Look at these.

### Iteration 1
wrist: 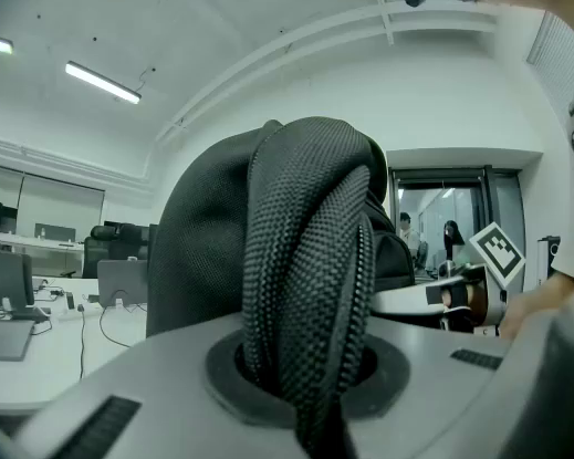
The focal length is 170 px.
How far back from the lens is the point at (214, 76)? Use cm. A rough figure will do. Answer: 177 cm
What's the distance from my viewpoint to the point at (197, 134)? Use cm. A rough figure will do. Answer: 231 cm

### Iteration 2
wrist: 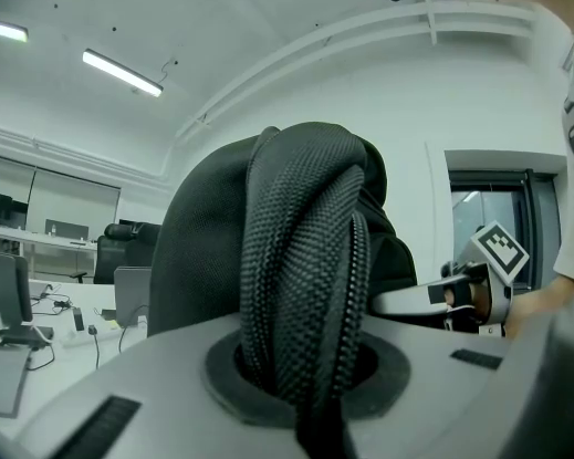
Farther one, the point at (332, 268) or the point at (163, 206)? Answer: the point at (163, 206)

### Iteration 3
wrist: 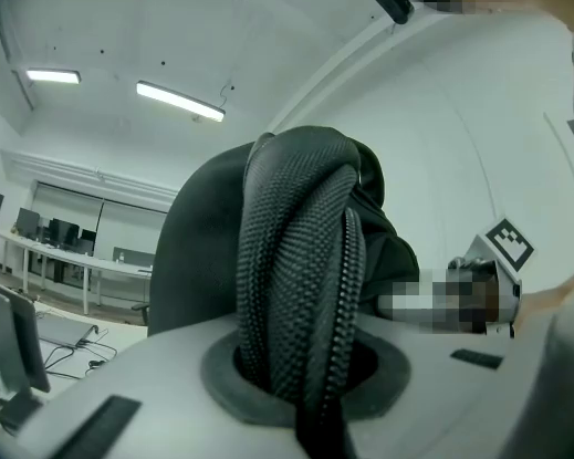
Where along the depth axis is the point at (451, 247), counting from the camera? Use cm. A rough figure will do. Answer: 64 cm
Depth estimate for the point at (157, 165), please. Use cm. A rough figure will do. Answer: 232 cm
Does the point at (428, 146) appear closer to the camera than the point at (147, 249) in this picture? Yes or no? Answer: yes
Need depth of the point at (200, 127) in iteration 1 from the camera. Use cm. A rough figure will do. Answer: 230 cm
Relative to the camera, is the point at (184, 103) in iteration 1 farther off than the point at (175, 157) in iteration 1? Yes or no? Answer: no
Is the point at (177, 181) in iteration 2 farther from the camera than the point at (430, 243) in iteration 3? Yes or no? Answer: yes
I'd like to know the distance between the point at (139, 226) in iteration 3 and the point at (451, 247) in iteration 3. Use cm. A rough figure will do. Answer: 400 cm
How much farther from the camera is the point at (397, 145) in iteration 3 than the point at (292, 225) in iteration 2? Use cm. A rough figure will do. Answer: 91 cm
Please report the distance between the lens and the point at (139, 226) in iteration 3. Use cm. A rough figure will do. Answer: 252 cm
